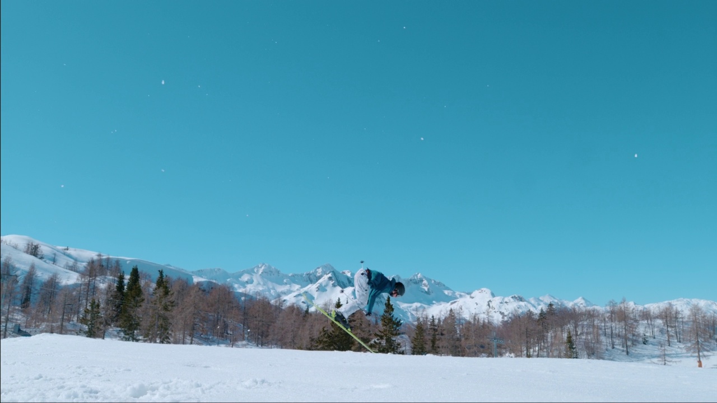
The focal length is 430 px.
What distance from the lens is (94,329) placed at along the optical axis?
37312 mm

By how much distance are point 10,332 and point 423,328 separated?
34340 millimetres

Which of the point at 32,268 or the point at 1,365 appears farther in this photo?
the point at 32,268

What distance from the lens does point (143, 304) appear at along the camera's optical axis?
39500mm

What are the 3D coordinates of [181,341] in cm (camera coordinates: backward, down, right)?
(-4300, 1404, -1781)

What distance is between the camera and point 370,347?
36.6m

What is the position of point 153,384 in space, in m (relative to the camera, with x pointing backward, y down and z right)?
(-5.04, 2.15, -2.42)

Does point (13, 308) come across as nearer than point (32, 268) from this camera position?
Yes

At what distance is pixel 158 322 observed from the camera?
38.9 m

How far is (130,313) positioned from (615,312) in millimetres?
78240

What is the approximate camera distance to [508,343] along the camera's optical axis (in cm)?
5531

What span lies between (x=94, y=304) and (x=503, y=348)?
165ft

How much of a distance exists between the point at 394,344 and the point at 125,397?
1382 inches

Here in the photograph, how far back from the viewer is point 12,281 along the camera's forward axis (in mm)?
6062

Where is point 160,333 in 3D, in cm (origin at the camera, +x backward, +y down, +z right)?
(-3925, 1215, -1816)

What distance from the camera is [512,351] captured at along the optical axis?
185 feet

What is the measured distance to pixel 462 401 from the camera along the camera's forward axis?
4.02m

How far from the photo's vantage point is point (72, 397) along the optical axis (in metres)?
4.64

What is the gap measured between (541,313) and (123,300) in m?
60.4

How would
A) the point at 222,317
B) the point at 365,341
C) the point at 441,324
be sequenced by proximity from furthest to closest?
the point at 222,317 → the point at 441,324 → the point at 365,341

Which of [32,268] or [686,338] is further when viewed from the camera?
[686,338]

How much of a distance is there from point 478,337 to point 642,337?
40497 millimetres

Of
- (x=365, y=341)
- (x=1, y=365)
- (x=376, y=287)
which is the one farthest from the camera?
(x=365, y=341)
